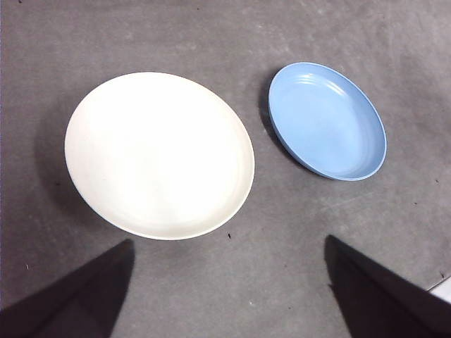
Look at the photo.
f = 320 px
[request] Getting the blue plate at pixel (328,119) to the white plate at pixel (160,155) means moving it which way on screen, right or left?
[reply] left
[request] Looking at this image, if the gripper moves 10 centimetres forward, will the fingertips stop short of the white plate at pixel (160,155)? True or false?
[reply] true
